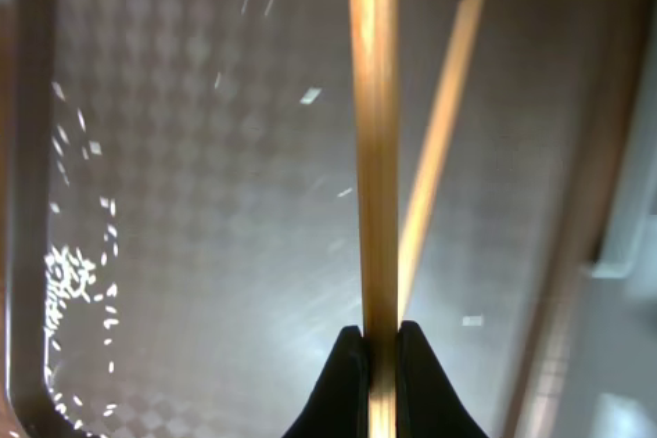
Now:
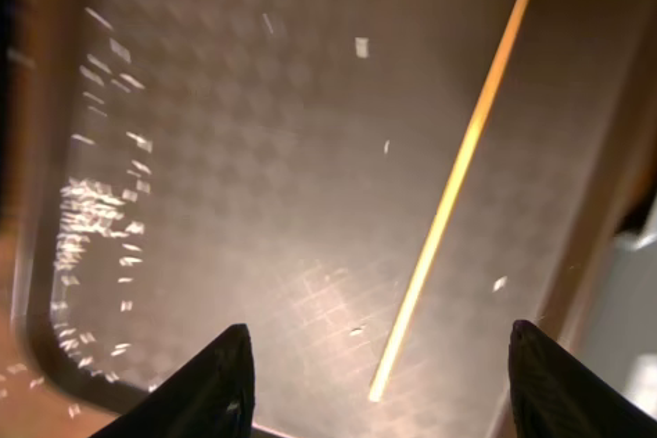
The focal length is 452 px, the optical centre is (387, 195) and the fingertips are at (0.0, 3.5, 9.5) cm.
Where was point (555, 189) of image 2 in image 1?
[517, 217]
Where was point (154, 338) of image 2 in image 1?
[141, 397]
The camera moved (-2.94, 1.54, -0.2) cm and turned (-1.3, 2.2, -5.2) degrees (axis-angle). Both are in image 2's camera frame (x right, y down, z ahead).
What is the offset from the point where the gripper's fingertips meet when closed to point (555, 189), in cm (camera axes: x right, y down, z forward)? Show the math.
In image 1: (517, 217)
Lens distortion: small
Corrected for the turn = (517, 217) rotated by (1.3, -2.2, 5.2) degrees = (496, 217)
Parallax in x = 496 − 555 = -59 px
Pixels from centre = 496 − 387 = 109 px
Depth = (focal length × move right − pixels from centre × move ahead) ÷ parallax = (452 × (-2.94) − 109 × (-0.2)) ÷ (-59) = (-1328.88 − (-21.8)) ÷ (-59) = -1307.08 ÷ (-59) = 22.2 cm
Right of the camera = (x − centre x) × depth ÷ focal length = (555 − 387) × 22.2 ÷ 452 = 8.3 cm
Down from the camera = (y − centre y) × depth ÷ focal length = (189 − 195) × 22.2 ÷ 452 = -0.3 cm
Offset = (right, down, depth) − fingertips = (8.3, -0.3, 22.2) − (0.0, 3.5, 9.5) = (8.3, -3.8, 12.7) cm
Between the fingers? no
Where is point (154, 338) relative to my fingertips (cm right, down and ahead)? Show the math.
In image 1: (141, 397)
Lens distortion: small
Corrected for the turn = (141, 397) rotated by (1.3, -2.2, 5.2) degrees = (103, 365)
Parallax in x = 103 − 154 = -51 px
Pixels from centre = 103 − 387 = -284 px
Depth = (focal length × move right − pixels from centre × move ahead) ÷ parallax = (452 × (-2.94) − (-284) × (-0.2)) ÷ (-51) = (-1328.88 − 56.8) ÷ (-51) = -1385.68 ÷ (-51) = 27.2 cm
Right of the camera ≈ -14.2 cm
Down from the camera ≈ 8.7 cm
Offset = (right, down, depth) − fingertips = (-14.2, 8.7, 27.2) − (0.0, 3.5, 9.5) = (-14.2, 5.2, 17.7) cm
Between the fingers? no
